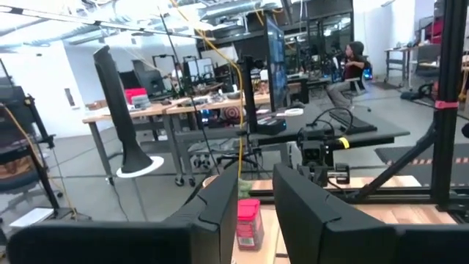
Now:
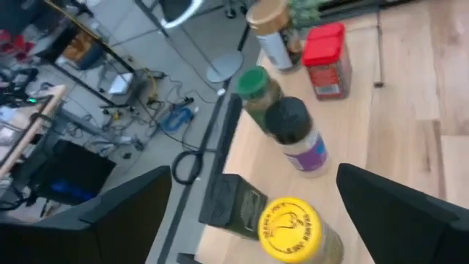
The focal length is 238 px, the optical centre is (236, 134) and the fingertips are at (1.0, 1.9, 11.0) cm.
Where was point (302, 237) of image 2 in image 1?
out of view
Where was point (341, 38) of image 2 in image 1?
[256, 208]
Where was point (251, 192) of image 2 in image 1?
out of view
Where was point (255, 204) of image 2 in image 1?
out of view
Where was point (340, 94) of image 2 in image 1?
[254, 246]
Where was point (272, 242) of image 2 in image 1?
out of view
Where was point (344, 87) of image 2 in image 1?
[257, 242]
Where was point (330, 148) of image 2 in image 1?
out of view
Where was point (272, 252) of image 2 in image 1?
out of view
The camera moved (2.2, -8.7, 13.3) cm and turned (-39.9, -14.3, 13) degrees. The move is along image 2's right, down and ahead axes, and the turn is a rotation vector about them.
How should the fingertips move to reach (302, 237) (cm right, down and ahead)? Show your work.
In image 1: out of view, so can't triangulate
Depth by eye ≈ 16.8 cm
Right of the camera = (x - centre x) · depth / focal length = (302 - 236) · 16.8 / 238 = 4.7 cm
Down from the camera = (y - centre y) · depth / focal length = (237 - 134) · 16.8 / 238 = 7.3 cm
Offset = (right, down, depth) - fingertips = (4.7, 7.3, 16.8) - (1.0, 1.9, 11.0) = (3.7, 5.4, 5.8) cm
Would closing now pinch that exact spot? no
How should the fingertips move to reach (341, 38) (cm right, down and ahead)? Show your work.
In image 1: (256, 208)
Lens distortion: small
With the camera's turn undone = (256, 208) rotated by (39.9, 14.3, -13) degrees = (320, 19)
Parallax in x = 320 - 341 = -21 px
Pixels from centre = 320 - 236 = 84 px
Depth = (focal length · move right - pixels from centre · move ahead) / parallax = (238 · 2.2 - 84 · 13.3) / (-21) = (523.6 - 1117.2) / (-21) = -593.6 / (-21) = 28.3 cm
Right of the camera ≈ 12.6 cm
Down from the camera ≈ -11.6 cm
Offset = (right, down, depth) - fingertips = (12.6, -11.6, 28.3) - (1.0, 1.9, 11.0) = (11.6, -13.5, 17.3) cm
Would closing now pinch that exact spot? no
